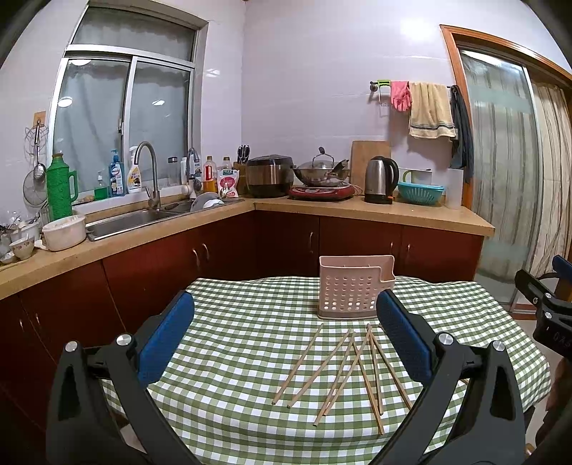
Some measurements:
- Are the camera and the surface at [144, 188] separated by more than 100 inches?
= nope
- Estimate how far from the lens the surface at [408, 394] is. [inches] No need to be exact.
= 10
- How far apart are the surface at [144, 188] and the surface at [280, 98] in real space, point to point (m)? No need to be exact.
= 1.18
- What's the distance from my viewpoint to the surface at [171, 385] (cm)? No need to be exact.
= 29
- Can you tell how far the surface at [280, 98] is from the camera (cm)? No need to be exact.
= 150
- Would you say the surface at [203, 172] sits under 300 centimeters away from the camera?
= yep
